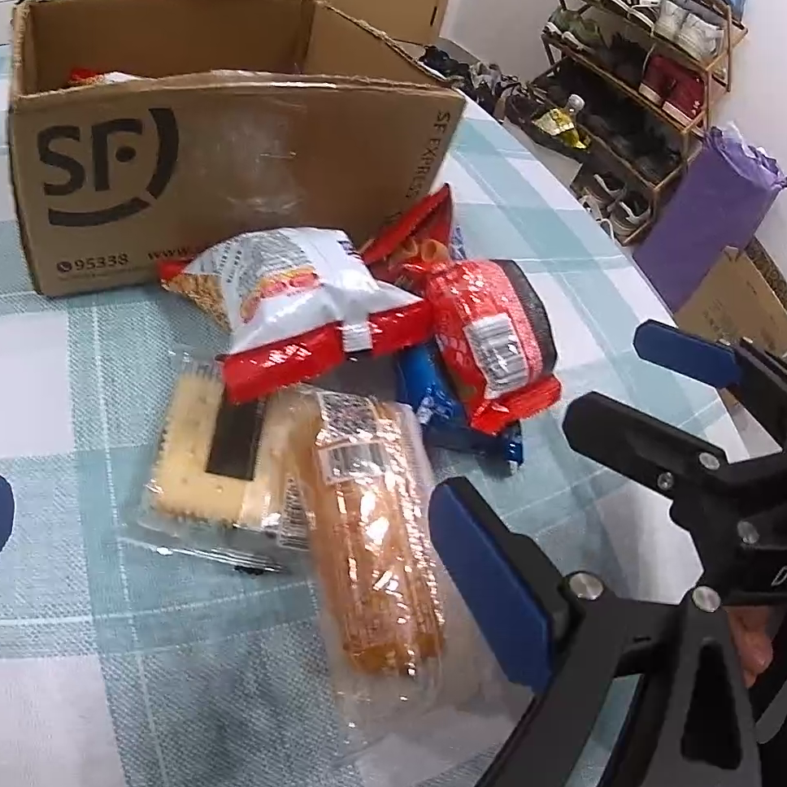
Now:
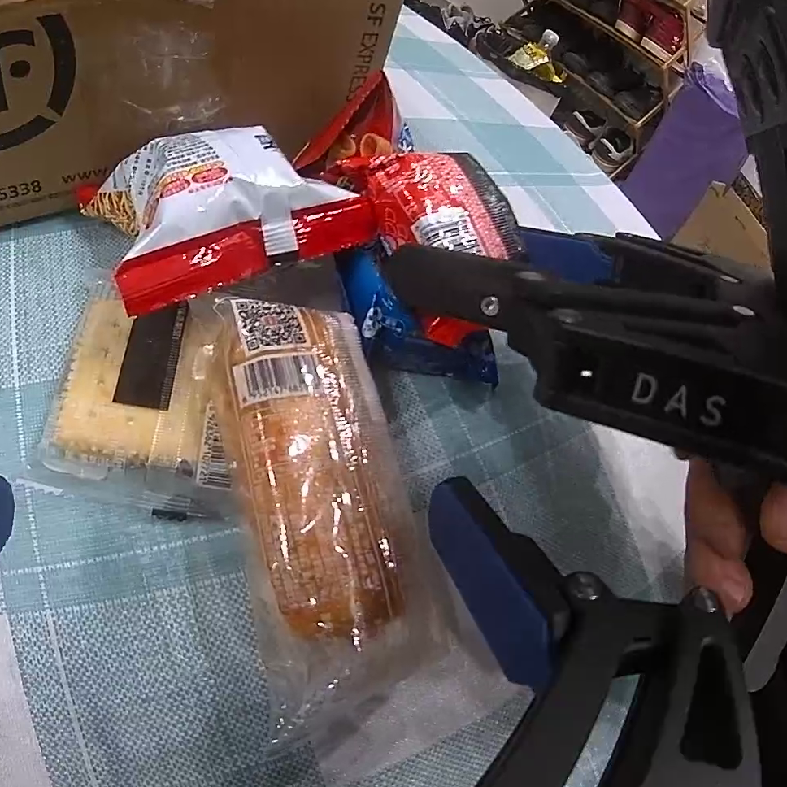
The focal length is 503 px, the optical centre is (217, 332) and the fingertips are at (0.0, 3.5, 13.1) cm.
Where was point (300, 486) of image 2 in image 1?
[371, 550]
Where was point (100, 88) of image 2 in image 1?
[196, 178]
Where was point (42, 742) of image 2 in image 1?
[126, 765]
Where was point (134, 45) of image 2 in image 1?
[232, 142]
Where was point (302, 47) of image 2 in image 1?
[372, 152]
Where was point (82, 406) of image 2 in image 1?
[176, 473]
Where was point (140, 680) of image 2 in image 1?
[217, 710]
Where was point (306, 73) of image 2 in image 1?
[374, 174]
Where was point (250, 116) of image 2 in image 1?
[323, 213]
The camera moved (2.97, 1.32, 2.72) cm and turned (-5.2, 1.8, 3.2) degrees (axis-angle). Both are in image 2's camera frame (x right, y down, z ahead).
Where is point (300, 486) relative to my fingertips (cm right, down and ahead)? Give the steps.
Match in image 1: (371, 550)
Lens distortion: too large to triangulate
Depth ≈ 12.2 cm
Right of the camera ≈ 2.1 cm
Down from the camera ≈ 3.9 cm
Offset = (right, down, depth) - fingertips = (2.1, 3.9, 12.2) - (0.0, 3.5, 13.1) = (2.1, 0.4, -0.9) cm
Is that point where the fingertips would close? maybe
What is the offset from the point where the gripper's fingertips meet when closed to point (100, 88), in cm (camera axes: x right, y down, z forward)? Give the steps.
Match in image 1: (196, 178)
Lens distortion: too large to triangulate
Depth ≈ 19.1 cm
Right of the camera ≈ -5.0 cm
Down from the camera ≈ -10.3 cm
Offset = (right, down, depth) - fingertips = (-5.0, -10.3, 19.1) - (0.0, 3.5, 13.1) = (-5.0, -13.8, 6.0) cm
Is that point where the fingertips would close? no
